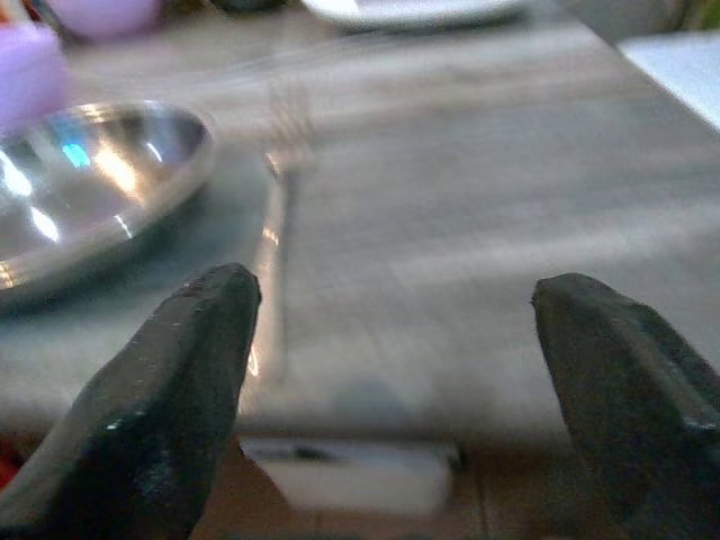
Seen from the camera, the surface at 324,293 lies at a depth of 186mm.
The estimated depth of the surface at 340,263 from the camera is 197mm.
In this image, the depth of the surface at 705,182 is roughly 200mm.
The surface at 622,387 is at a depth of 72mm.
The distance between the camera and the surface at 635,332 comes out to 68mm.
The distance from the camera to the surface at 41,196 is 229mm.
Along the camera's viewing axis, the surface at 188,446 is 68mm out.
